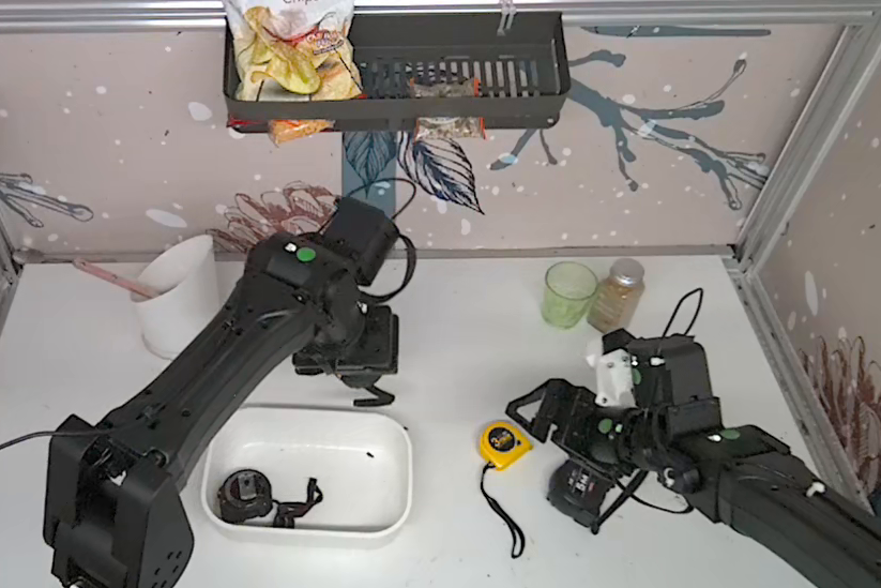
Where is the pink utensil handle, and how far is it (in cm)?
(147, 290), 107.6 cm
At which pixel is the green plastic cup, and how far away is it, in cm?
(570, 286), 115.0 cm
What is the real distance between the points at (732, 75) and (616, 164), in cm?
19.5
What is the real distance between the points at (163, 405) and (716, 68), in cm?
91.5
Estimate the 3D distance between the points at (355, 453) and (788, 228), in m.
0.758
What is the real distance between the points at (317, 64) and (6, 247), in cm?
64.2
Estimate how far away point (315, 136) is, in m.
0.916
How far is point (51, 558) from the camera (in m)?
0.563
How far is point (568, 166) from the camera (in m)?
1.189
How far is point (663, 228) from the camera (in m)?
1.250
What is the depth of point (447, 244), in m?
1.264
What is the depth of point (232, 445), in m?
1.002
